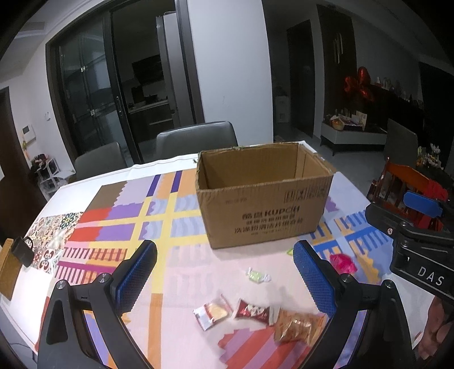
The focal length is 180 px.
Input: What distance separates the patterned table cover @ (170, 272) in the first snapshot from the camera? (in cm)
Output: I'd say 31.0 cm.
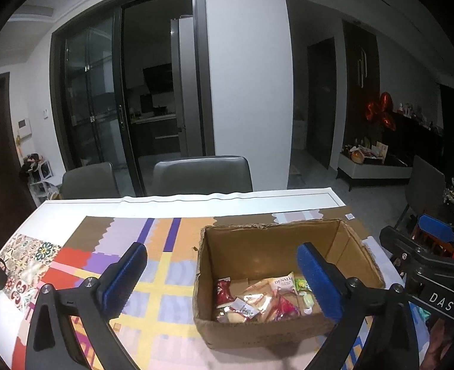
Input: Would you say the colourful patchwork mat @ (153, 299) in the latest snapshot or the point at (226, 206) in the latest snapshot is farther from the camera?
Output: It's the point at (226, 206) in the latest snapshot.
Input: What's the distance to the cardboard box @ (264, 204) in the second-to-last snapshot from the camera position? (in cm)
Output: 27.5 cm from the camera.
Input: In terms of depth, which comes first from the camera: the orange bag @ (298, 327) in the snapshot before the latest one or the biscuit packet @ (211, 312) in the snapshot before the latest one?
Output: The orange bag is nearer.
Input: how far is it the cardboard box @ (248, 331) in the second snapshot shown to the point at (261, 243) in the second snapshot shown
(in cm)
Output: Around 14.6 cm.
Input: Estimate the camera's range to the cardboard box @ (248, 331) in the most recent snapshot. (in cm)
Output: Estimated at 14.3 cm.
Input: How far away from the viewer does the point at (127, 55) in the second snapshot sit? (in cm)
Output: I'd estimate 247.8 cm.
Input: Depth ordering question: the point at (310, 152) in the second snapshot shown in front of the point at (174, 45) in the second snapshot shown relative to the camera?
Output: no
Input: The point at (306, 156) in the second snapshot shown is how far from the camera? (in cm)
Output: The camera is 309.9 cm from the point at (306, 156) in the second snapshot shown.
